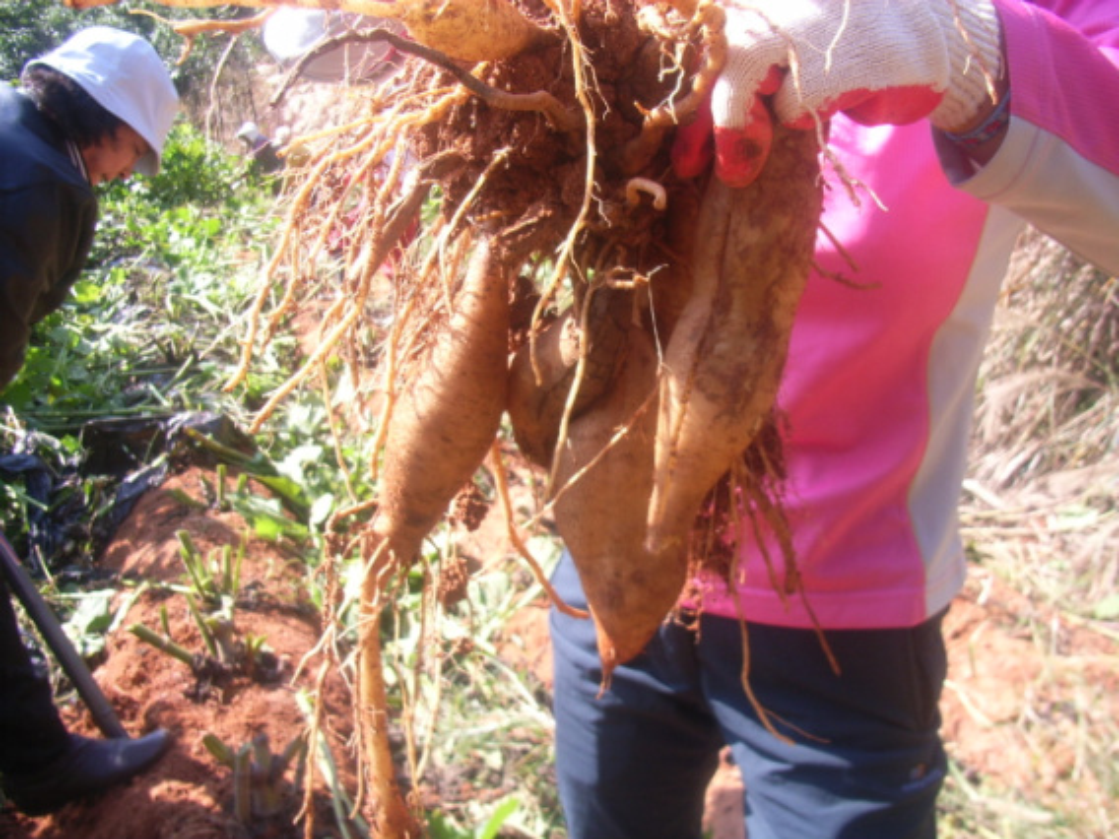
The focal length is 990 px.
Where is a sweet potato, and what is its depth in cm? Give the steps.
Position in the image: (733, 327)
Opposite edges: (662, 548), (796, 134)
Apparent span = √((796 - 662)² + (548 - 134)²) = 435 px
Physical span ≈ 22.0 cm
Depth = focal length × physical span / apparent span = 990 × 22.0 / 435 = 50.1 cm
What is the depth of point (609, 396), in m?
0.562
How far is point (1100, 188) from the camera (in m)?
0.465
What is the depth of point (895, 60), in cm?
44.5
